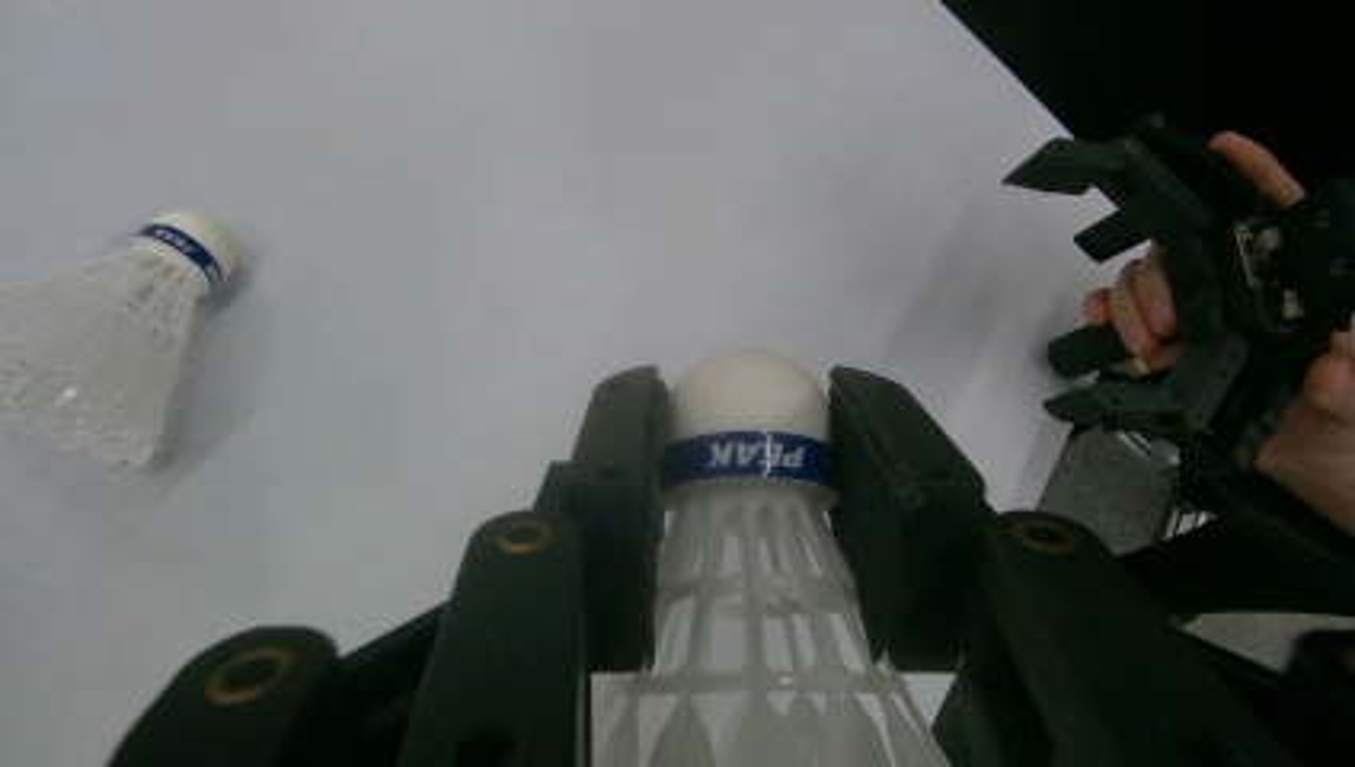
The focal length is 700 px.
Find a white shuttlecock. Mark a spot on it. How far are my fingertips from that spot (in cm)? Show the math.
Where the fingertips would meet: at (737, 429), depth: about 11.4 cm
White shuttlecock: at (97, 324), depth: about 19.8 cm
Ahead = object depth - fingertip depth = 19.8 - 11.4 = 8.4 cm
Right of the fingertips: about -17.7 cm
Down from the fingertips: about -2.5 cm
Distance = sqrt(ahead^2 + right^2 + down^2) = sqrt(8.4^2 + (-17.7)^2 + (-2.5)^2) = 19.8 cm
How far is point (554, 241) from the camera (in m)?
0.29
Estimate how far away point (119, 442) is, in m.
0.21
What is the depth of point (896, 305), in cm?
35.2
